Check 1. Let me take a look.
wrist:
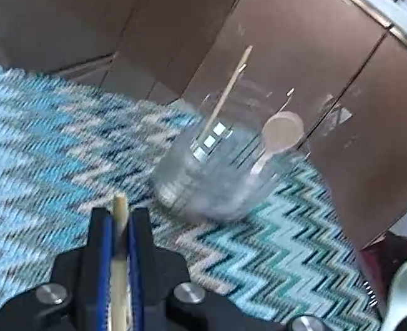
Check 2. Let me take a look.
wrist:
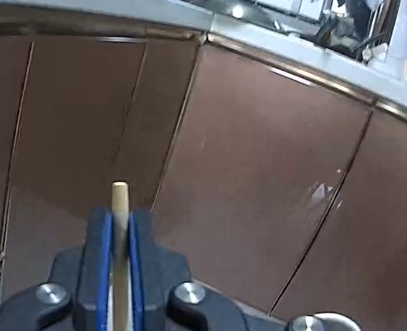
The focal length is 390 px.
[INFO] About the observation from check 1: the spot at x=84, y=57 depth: 64.0 centimetres
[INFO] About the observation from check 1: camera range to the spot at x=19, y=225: 33.4 centimetres
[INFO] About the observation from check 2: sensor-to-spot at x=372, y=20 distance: 113.9 centimetres
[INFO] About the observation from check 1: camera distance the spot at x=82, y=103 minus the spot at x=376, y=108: -62.0 centimetres
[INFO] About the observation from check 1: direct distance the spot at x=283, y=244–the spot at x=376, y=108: 79.1 centimetres
